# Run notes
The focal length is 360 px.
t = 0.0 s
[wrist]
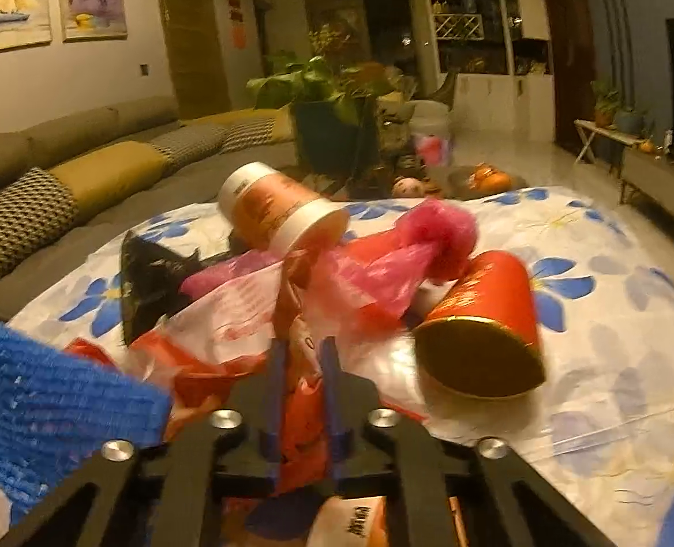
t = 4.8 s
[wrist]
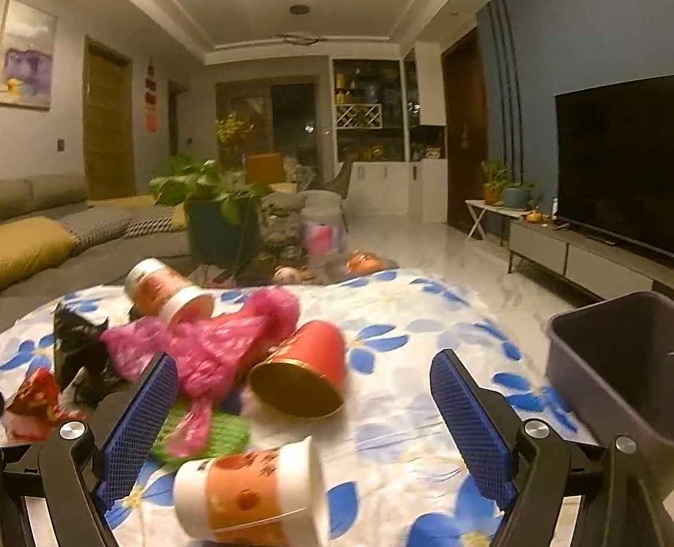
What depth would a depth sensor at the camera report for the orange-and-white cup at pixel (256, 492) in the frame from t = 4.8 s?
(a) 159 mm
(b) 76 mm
a
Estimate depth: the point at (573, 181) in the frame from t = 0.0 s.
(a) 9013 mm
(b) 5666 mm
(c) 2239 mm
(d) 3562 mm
c
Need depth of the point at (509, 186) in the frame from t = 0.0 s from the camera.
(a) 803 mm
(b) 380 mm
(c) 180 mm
a
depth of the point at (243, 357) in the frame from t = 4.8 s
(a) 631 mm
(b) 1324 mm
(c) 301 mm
c
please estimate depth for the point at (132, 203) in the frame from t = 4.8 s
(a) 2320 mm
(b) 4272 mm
a
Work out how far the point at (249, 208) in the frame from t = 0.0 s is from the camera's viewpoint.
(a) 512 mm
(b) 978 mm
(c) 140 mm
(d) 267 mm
d
